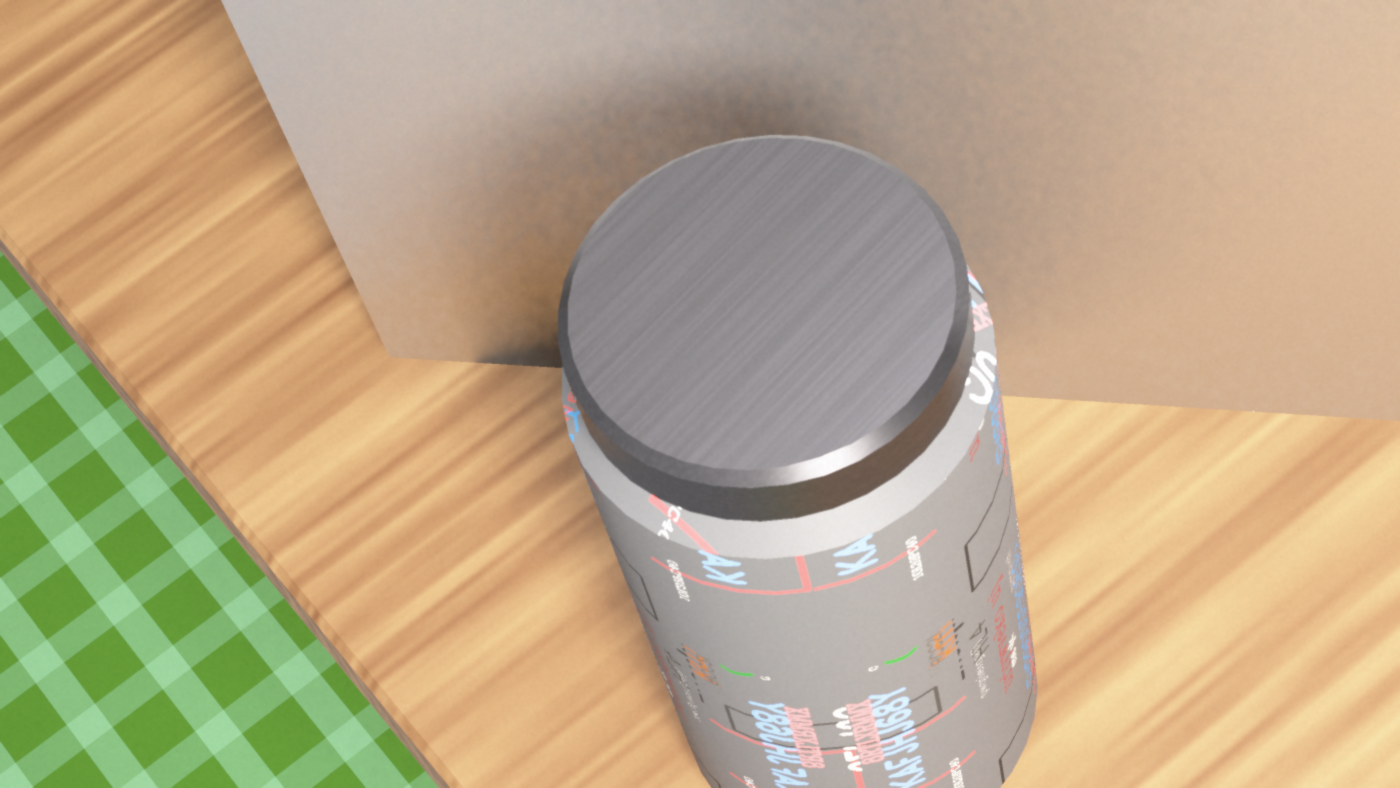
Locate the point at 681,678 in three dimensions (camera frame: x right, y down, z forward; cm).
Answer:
(-0.3, 5.1, 51.6)

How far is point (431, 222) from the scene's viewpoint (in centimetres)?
59.0

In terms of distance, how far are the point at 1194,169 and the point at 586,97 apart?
11.4cm

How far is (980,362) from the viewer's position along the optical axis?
0.461 m

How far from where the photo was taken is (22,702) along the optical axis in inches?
62.81

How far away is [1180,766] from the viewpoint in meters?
0.565

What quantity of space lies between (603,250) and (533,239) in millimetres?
129

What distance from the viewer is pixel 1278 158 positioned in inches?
20.59

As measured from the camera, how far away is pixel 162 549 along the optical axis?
5.355 feet

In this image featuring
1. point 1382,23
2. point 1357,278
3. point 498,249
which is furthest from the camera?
point 498,249

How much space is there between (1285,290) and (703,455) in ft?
0.552

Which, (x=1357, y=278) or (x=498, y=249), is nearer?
(x=1357, y=278)

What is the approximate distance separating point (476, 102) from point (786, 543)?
0.138 meters

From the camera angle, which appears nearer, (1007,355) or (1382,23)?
(1382,23)

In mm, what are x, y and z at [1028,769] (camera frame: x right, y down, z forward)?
(65, 74, 569)

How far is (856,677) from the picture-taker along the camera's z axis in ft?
1.610

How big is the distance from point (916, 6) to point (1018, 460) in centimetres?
13.5

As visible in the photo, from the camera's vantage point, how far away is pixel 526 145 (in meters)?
0.559

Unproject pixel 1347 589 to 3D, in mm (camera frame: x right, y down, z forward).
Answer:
(130, 39, 578)

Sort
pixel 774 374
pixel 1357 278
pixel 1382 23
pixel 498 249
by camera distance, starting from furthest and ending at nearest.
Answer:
pixel 498 249, pixel 1357 278, pixel 1382 23, pixel 774 374

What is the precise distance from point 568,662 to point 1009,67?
164 mm

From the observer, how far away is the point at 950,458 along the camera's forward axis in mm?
454
